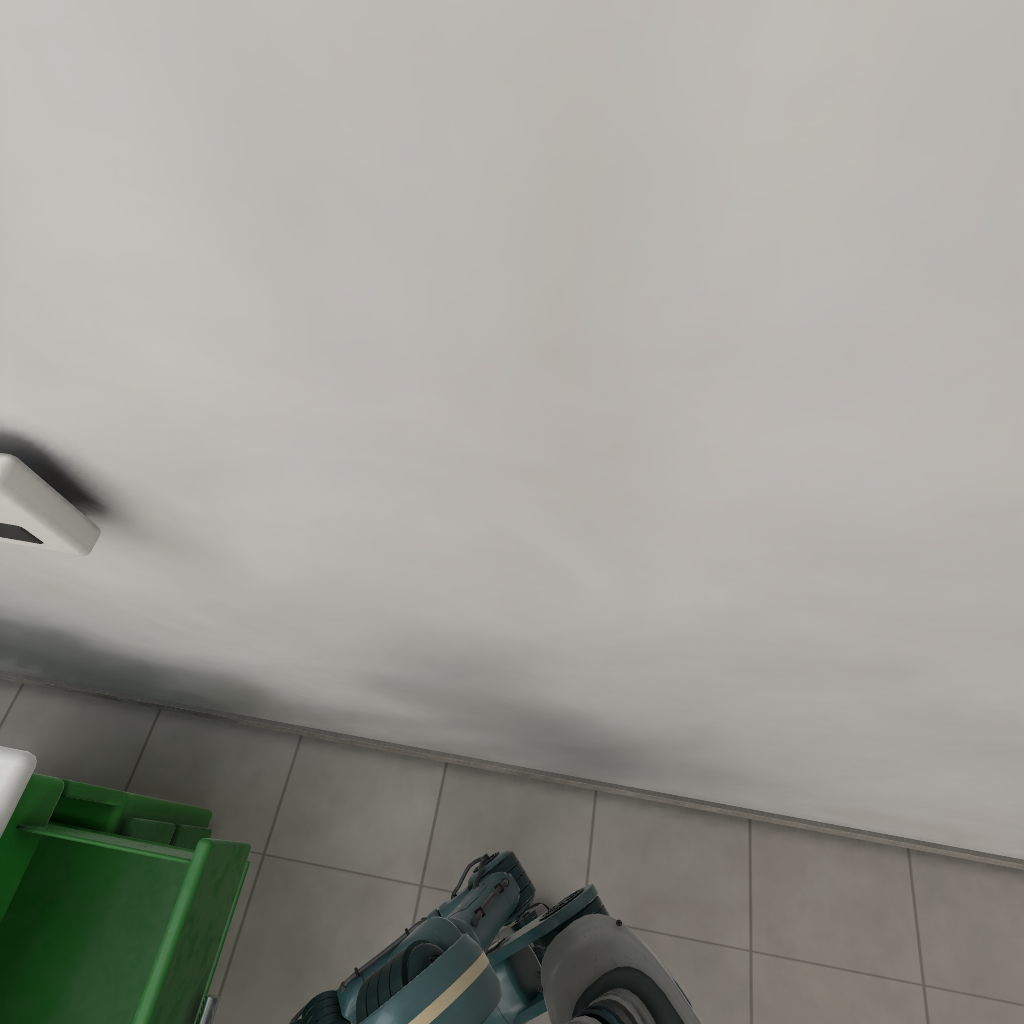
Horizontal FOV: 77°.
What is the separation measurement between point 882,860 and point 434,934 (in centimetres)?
140.5

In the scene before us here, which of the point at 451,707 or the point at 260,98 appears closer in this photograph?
the point at 260,98

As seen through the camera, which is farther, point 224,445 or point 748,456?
point 224,445

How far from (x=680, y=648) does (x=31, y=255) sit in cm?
61.3

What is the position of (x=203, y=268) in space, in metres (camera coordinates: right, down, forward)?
(-0.153, -0.121, 0.319)

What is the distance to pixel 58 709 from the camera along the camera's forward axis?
1.758 m

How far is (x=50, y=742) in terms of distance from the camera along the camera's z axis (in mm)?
1716

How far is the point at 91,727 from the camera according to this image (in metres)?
1.737

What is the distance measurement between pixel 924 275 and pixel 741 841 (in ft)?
5.648

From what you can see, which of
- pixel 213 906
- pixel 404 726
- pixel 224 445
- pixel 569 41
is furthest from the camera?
pixel 404 726

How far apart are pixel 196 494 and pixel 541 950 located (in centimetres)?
100.4

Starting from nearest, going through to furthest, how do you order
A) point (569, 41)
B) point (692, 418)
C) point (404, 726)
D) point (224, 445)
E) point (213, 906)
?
point (569, 41), point (692, 418), point (224, 445), point (213, 906), point (404, 726)

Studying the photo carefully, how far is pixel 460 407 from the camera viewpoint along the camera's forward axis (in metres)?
0.382

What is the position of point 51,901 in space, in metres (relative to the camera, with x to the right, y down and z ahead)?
(-0.793, 0.671, 1.110)

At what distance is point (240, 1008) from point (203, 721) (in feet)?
2.182

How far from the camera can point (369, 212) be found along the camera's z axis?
0.901 feet

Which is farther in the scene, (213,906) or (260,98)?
(213,906)

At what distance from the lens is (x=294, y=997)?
1.466 m

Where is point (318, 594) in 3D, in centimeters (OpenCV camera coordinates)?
(-21.8, 9.3, 72.6)

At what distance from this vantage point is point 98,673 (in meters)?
1.483

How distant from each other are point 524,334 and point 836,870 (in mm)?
1815

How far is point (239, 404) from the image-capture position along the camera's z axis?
1.375ft

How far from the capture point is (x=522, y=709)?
3.474 ft
